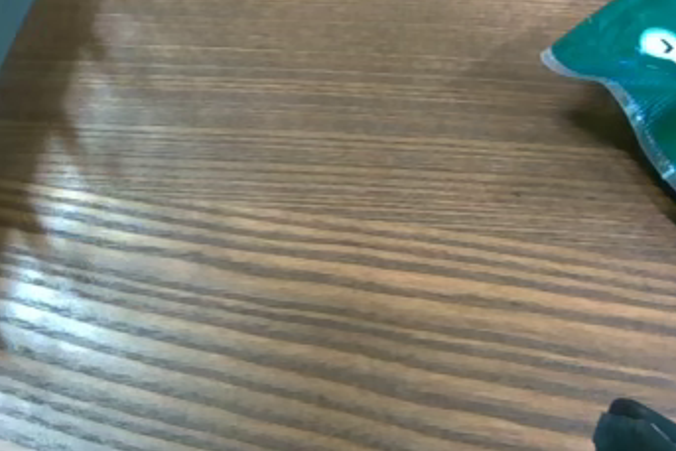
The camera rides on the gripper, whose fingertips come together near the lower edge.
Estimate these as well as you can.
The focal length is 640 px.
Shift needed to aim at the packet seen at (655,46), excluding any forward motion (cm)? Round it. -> right: 13 cm and up: 3 cm
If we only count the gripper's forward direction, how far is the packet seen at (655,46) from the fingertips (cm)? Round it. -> 14 cm
